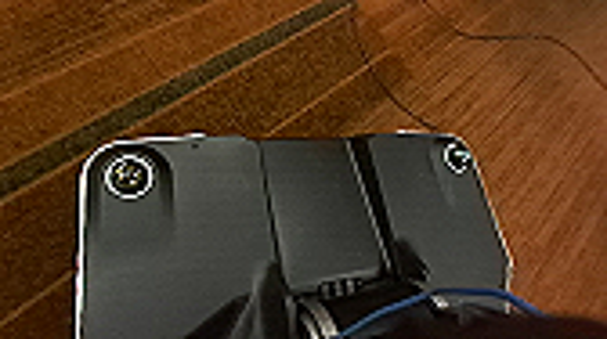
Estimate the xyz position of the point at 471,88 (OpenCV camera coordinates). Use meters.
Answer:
(0.590, -0.286, 1.150)

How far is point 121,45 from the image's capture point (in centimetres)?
73.7

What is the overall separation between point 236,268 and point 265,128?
0.453 metres

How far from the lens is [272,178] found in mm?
506

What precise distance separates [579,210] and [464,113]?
60.9cm

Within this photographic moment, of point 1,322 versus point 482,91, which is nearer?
point 1,322

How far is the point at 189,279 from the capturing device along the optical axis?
0.407 meters

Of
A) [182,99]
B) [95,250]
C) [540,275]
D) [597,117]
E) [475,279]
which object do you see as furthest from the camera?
[597,117]

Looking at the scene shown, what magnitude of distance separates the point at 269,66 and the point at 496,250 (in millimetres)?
662

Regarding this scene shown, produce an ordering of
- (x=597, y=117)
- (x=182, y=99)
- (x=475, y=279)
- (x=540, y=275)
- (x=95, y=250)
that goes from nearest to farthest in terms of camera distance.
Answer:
(x=95, y=250) → (x=475, y=279) → (x=182, y=99) → (x=540, y=275) → (x=597, y=117)

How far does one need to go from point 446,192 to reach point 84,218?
553mm

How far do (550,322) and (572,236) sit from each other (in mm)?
1367

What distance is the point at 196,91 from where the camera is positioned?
0.773m

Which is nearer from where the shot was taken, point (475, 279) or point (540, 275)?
point (475, 279)

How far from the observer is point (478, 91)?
116.2 cm

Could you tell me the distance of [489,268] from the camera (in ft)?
1.866

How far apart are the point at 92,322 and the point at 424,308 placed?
1.190 feet

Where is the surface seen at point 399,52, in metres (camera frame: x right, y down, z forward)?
(0.309, -0.380, 1.056)

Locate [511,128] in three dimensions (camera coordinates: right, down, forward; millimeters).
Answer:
(750, -151, 1182)

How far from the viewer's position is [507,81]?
1.240 meters

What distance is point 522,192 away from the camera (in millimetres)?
1124

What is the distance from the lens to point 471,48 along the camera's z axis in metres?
1.201

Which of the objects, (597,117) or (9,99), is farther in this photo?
(597,117)
